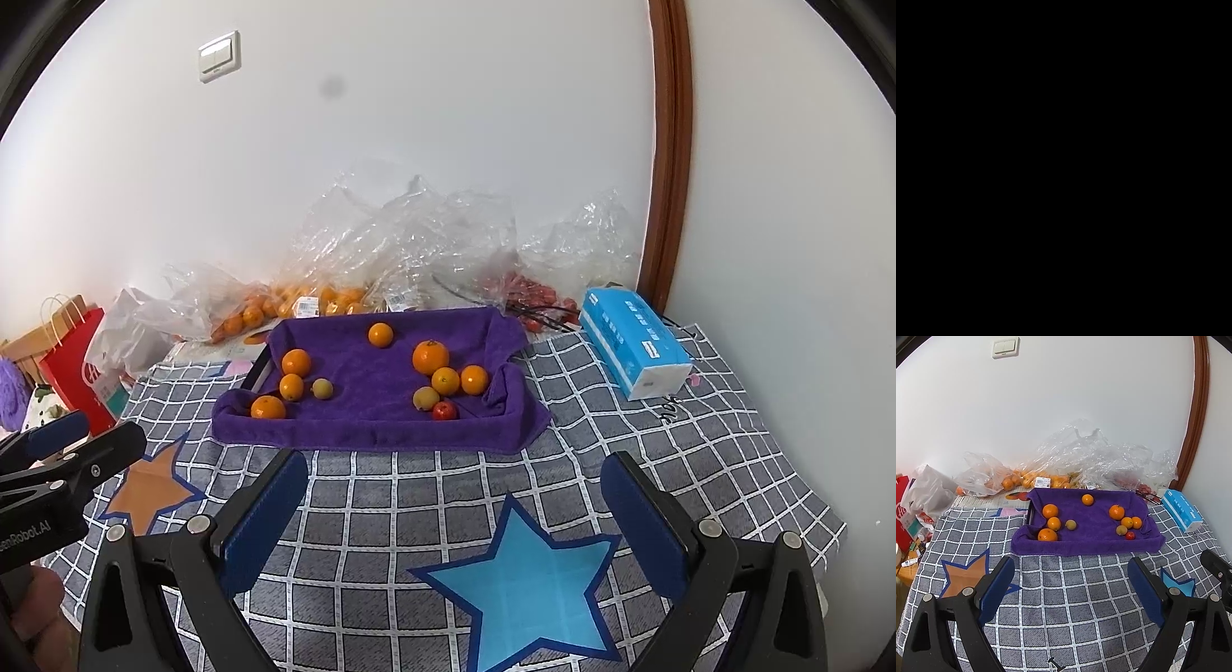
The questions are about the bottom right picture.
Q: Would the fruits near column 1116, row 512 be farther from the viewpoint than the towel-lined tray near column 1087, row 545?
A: yes
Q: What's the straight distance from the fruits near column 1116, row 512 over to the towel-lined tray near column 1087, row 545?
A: The distance is about 14.3 cm.
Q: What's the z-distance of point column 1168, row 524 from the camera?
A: That's 41.0 cm.
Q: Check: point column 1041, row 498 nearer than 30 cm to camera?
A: no
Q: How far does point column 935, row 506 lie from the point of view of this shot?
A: Approximately 45.1 cm.
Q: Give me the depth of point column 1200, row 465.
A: Estimated at 50.8 cm.
